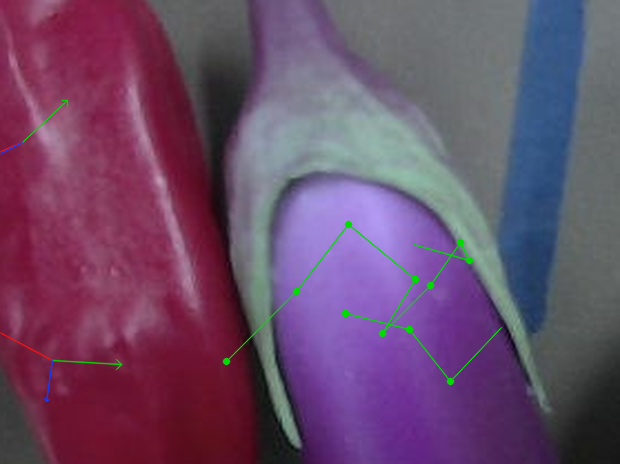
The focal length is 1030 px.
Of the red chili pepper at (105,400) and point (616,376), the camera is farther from point (616,376).
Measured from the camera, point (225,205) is 0.157m away.
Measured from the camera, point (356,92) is 0.144m away.
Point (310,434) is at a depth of 0.139m.
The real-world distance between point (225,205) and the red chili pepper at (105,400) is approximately 0.034m.
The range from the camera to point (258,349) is 0.146m.
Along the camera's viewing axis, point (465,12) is 0.169m out.
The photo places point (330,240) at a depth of 0.137m.
